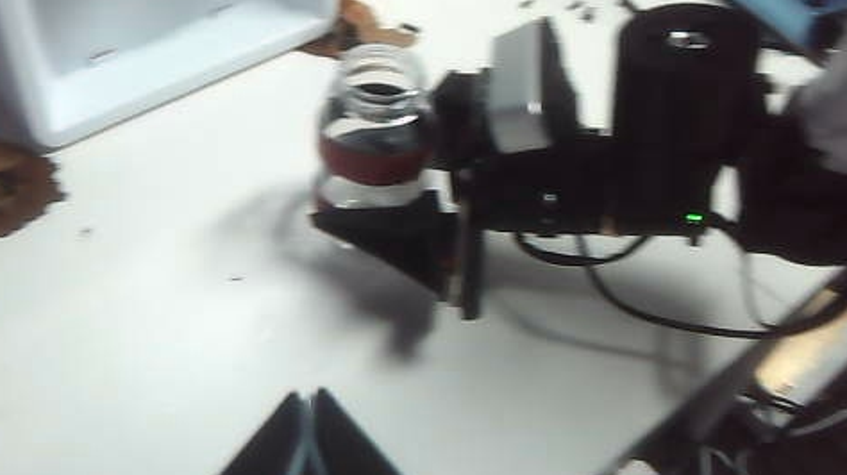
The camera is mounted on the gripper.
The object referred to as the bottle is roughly 3.3 inches long.
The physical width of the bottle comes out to 2.2 inches.
